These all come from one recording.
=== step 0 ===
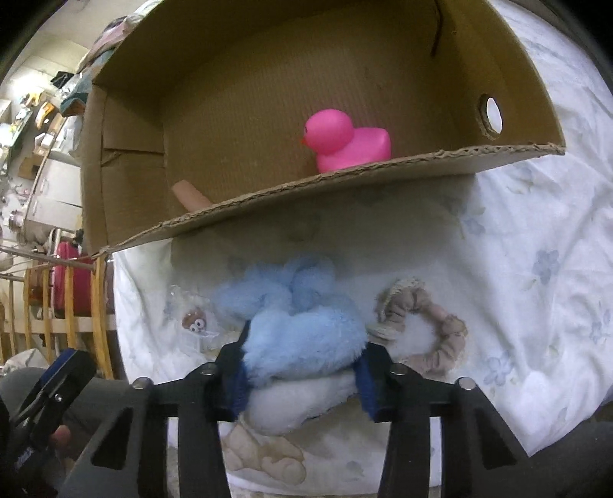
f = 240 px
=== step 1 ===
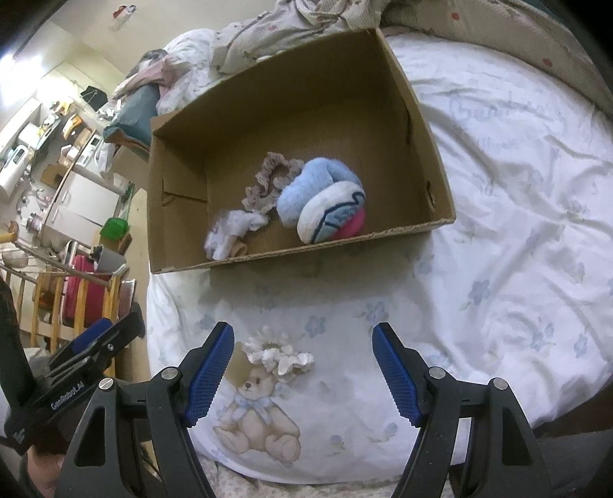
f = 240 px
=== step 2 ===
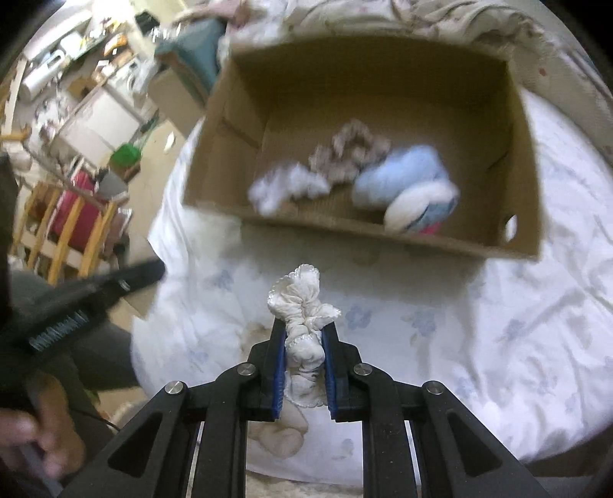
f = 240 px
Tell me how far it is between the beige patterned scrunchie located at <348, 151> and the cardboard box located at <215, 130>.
around 142 millimeters
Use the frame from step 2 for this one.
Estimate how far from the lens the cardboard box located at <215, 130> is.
around 195 millimeters
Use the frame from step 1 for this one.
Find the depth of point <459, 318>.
around 167 millimeters
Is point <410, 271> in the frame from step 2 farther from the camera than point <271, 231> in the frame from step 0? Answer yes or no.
yes
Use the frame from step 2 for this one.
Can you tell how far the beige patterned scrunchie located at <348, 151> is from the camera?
around 231 millimeters
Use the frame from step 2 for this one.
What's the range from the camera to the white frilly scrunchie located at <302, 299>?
around 112 millimeters
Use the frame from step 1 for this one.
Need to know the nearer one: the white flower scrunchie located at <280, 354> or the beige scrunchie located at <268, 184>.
the white flower scrunchie
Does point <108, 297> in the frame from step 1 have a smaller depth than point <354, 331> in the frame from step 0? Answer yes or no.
no
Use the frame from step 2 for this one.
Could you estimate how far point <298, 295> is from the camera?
around 112 millimeters
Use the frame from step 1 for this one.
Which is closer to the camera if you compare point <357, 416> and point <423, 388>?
point <423, 388>
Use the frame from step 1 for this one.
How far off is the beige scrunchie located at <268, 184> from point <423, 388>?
around 263 millimeters
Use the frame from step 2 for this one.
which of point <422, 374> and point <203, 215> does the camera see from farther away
point <203, 215>
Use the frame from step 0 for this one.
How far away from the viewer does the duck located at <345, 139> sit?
around 115 millimeters
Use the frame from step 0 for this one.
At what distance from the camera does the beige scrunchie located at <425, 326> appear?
around 121 millimeters
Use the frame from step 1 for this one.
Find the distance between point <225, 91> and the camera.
around 189 millimeters
